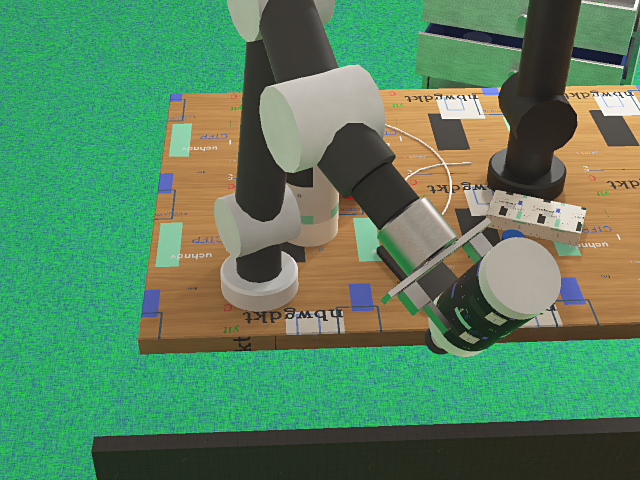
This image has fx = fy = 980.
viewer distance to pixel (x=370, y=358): 8 ft.
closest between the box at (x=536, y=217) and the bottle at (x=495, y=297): The bottle.
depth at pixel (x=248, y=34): 3 ft.
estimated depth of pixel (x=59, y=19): 13 ft.
